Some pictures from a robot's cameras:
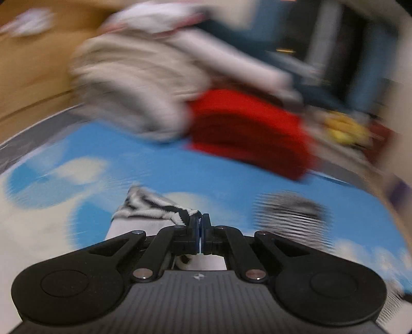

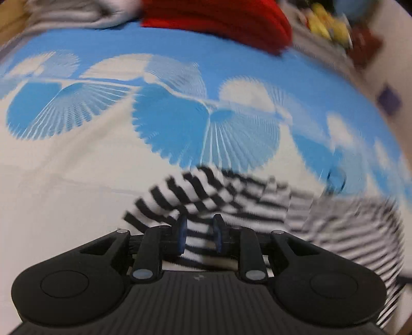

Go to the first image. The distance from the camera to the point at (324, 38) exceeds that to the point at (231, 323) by 1294 mm.
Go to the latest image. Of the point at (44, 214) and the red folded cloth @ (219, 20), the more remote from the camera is the red folded cloth @ (219, 20).
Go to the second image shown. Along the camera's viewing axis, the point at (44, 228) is 133 mm out.
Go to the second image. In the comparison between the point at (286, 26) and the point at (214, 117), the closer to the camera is the point at (214, 117).
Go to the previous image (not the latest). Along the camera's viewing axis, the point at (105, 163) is 555 mm out.
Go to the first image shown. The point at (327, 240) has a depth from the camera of 523 mm.
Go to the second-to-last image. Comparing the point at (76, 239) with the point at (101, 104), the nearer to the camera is the point at (76, 239).
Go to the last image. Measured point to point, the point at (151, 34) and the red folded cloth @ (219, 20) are 247 mm apart.
